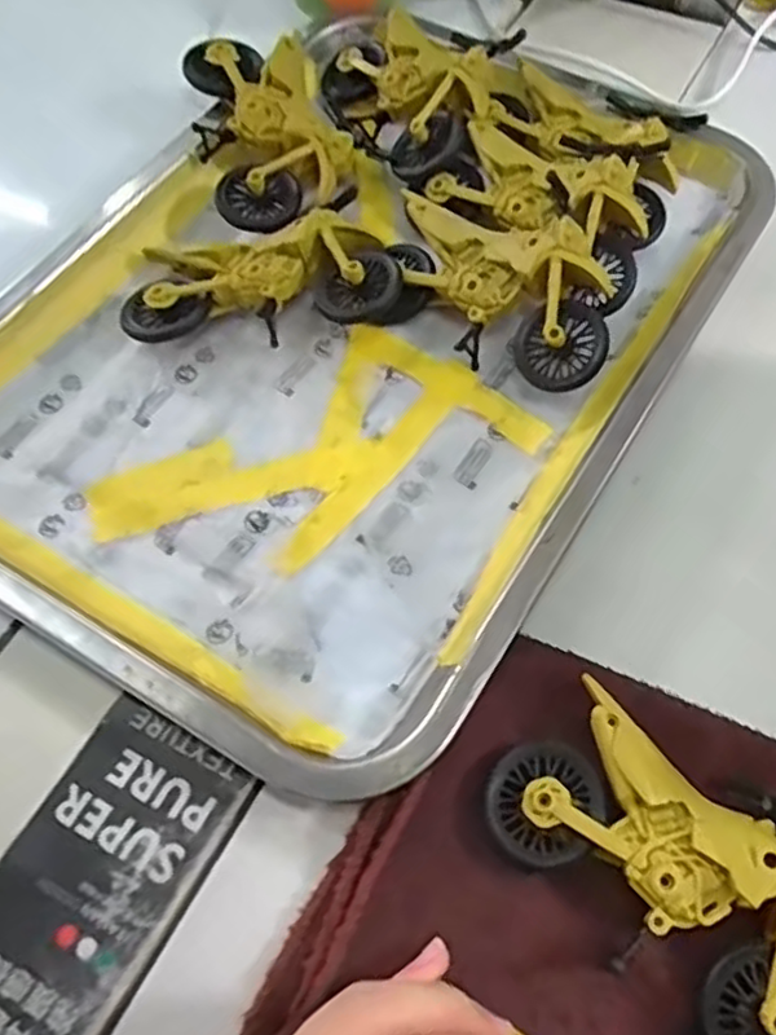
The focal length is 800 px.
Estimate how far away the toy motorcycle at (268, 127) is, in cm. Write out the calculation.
Edge pixels: (216, 38), (275, 232)
Physical size: about 9.6 cm
Size in the image = sqrt((275 - 216)^2 + (232 - 38)^2) = 203 px
Distance from the camera = focal length * physical size / size in the image = 800 * 9.6 / 203 = 37.8 cm
